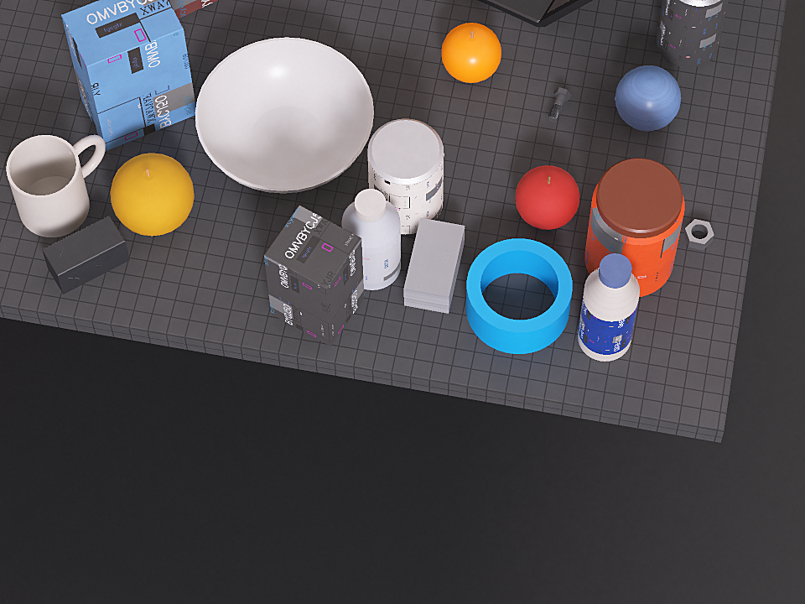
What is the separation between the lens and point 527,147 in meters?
2.431

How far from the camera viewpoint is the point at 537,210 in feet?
7.688

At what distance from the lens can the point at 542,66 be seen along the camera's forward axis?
2474 millimetres

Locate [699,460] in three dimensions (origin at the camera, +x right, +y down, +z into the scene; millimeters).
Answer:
(409, 217, 3266)

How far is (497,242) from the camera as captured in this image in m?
2.327

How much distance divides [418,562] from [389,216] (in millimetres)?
1024

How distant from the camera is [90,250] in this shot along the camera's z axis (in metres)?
2.333

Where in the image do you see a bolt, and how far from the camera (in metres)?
[558,103], 2.439 metres

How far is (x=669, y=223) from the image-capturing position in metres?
2.237

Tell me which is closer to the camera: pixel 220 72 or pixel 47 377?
pixel 220 72

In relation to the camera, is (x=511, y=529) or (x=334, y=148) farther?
(x=511, y=529)

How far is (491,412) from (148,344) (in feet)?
1.619

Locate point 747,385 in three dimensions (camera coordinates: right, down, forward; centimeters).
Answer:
(48.2, 11.7, 331.6)

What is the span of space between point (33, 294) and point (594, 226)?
1.838ft

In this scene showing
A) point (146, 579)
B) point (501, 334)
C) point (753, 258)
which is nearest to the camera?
point (501, 334)

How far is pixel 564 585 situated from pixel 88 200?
1069 millimetres

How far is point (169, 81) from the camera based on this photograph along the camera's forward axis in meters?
2.375

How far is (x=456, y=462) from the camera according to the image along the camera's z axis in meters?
3.267
